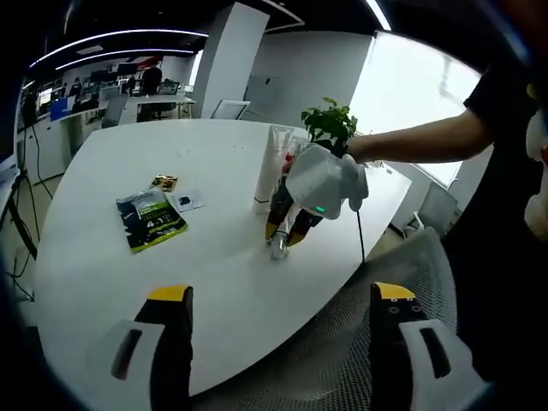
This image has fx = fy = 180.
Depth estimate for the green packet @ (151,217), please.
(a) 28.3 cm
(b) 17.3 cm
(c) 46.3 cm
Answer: (a) 28.3 cm
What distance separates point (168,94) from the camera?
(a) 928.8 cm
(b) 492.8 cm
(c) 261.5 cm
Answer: (c) 261.5 cm
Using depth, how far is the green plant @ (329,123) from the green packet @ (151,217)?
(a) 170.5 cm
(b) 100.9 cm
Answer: (b) 100.9 cm
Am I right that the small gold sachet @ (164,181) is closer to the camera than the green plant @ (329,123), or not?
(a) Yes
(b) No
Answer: (a) Yes
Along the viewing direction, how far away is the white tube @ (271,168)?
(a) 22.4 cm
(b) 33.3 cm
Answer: (b) 33.3 cm
